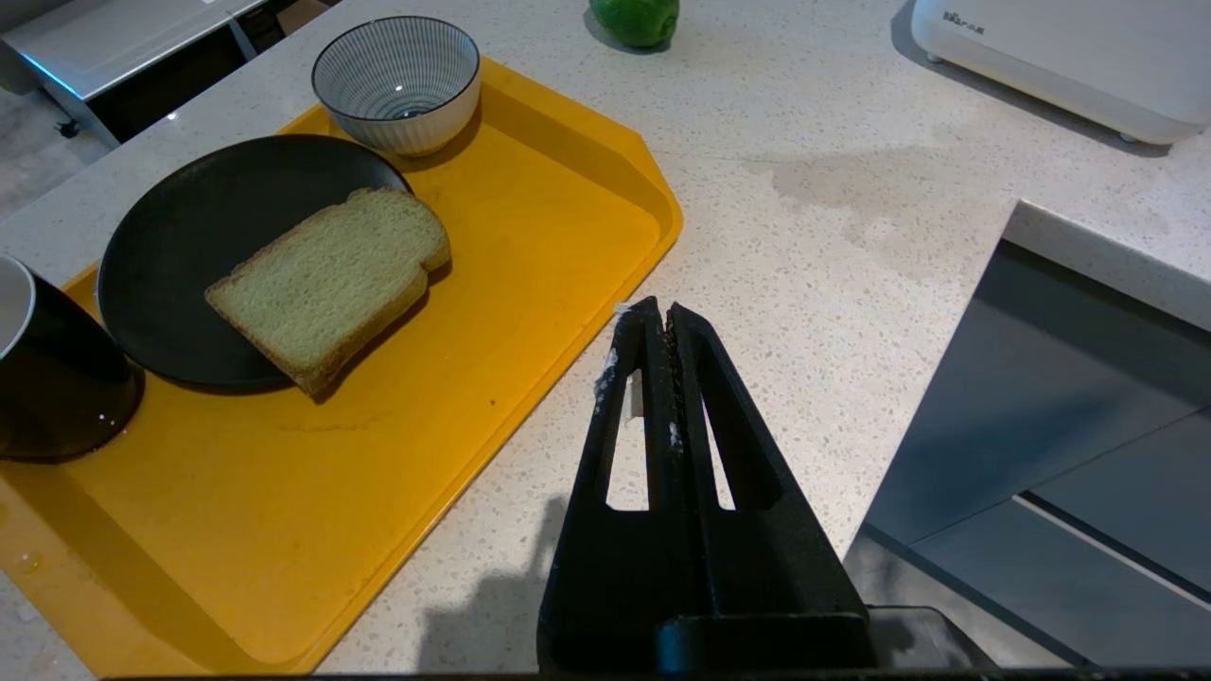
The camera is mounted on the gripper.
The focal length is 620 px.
To get the black mug at column 69, row 376 out of the picture by the shortest sideways route, do I slide it right or left? -> Left
Suppose a robot drags the yellow tray at column 208, row 545 a little to the left. Relative to the image, is that away from the centre or toward the centre? -> Away from the centre
To approach the bread at column 313, row 296 from the side facing the black mug at column 69, row 376, do I come in from the right or left, in the camera view? -> Left
The yellow tray at column 208, row 545 would linger in the frame longest under a pan in which direction, right or left? -> Left
